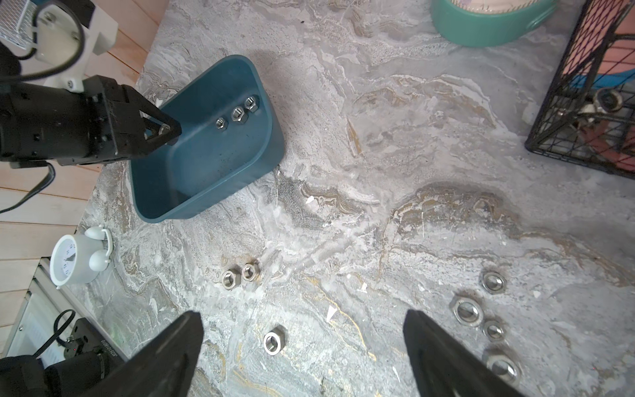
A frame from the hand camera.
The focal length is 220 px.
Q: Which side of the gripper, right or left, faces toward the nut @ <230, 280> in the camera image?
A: left
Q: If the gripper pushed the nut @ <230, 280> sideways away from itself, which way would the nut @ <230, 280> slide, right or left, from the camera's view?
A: left
